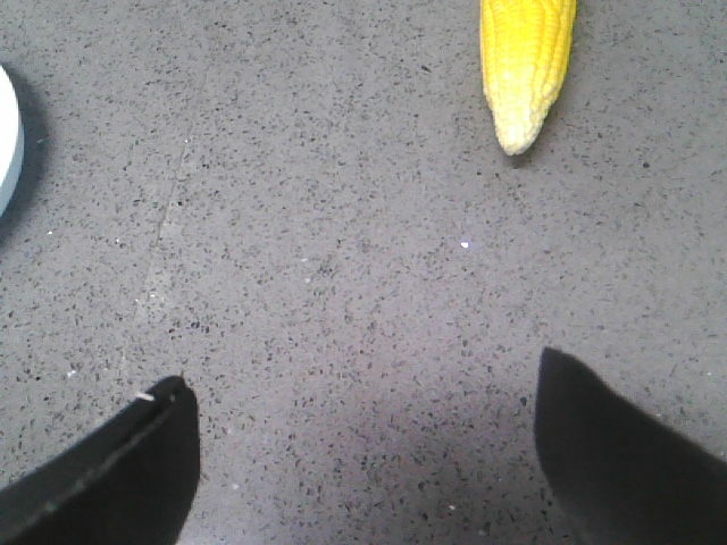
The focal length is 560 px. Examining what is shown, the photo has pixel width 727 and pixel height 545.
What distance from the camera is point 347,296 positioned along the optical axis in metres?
0.26

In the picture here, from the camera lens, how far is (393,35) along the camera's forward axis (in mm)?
331

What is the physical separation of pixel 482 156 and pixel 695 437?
159 millimetres

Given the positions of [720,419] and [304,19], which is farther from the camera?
[304,19]

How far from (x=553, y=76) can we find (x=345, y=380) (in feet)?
0.58

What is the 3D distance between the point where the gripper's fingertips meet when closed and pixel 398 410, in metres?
0.12

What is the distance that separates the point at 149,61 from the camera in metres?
0.33

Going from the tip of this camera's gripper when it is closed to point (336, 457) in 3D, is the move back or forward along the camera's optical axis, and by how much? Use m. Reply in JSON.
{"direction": "forward", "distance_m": 0.113}

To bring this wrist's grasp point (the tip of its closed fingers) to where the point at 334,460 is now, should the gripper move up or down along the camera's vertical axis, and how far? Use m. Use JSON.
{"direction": "down", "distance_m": 0.050}

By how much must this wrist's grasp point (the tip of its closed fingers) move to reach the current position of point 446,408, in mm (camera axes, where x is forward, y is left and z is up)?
(120, -34, -31)

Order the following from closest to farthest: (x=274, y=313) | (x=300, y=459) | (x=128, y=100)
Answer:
(x=300, y=459) < (x=274, y=313) < (x=128, y=100)

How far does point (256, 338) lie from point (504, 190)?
0.14 meters

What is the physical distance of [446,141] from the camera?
0.973 ft

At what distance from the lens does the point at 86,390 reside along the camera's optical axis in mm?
244

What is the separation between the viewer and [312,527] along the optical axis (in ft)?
0.72

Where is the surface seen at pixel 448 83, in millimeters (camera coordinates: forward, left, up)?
(314, -49, 98)

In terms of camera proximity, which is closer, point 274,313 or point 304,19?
point 274,313

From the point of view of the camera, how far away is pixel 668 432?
0.09 m

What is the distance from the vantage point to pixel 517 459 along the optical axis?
227mm

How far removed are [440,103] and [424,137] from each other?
0.03 metres

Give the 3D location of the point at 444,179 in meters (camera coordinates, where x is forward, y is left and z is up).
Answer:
(0.286, -0.043, 0.041)

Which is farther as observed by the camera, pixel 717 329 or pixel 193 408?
pixel 717 329

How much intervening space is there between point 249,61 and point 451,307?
18.5 centimetres

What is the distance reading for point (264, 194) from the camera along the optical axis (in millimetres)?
285

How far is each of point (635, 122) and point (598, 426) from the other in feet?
0.83

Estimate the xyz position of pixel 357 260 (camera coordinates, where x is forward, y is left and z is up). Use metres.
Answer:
(0.268, 0.001, -0.001)

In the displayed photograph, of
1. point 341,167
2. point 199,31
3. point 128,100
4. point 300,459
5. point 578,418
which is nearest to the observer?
point 578,418
